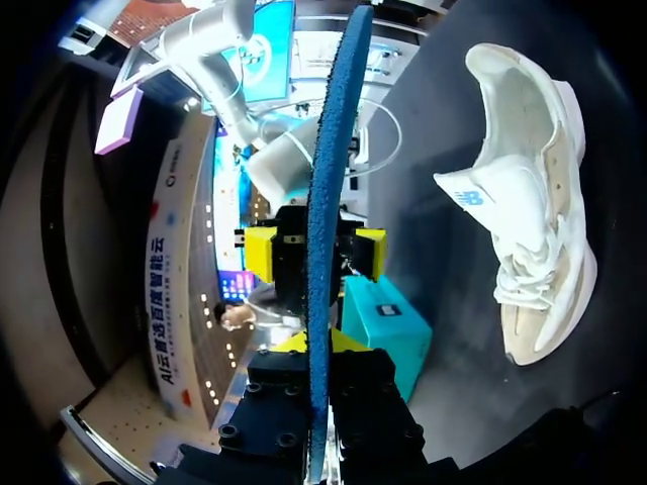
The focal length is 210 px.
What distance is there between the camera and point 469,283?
0.277 metres

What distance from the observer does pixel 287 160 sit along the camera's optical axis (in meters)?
0.310

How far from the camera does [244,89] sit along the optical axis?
1.136 m

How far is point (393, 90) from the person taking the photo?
516 mm

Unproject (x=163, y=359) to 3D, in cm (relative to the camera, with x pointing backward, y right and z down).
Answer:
(-437.1, -469.5, 331.0)

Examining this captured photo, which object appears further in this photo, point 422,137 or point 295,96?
point 295,96

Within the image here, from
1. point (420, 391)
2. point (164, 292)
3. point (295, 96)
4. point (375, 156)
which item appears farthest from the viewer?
point (164, 292)

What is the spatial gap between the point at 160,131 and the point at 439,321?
6.459 m

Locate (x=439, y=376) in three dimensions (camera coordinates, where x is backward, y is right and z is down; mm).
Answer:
(-316, 229, 252)

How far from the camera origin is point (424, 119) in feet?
1.250

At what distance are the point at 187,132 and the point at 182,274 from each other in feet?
12.638

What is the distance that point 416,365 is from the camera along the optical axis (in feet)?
1.269

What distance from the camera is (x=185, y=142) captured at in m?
4.401

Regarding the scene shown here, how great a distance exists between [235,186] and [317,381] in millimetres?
7009

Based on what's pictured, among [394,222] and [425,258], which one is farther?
[394,222]

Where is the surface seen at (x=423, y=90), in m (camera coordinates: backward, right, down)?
(-0.352, 0.232, -0.361)

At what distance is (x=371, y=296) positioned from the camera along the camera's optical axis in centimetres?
55.2

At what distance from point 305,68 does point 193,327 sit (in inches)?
266.47

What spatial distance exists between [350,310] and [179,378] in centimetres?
668.2

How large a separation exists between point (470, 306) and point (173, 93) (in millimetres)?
5649

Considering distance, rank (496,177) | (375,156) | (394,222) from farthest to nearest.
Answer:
(375,156), (394,222), (496,177)

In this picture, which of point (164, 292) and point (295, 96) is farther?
point (164, 292)

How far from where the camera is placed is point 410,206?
50.6 cm
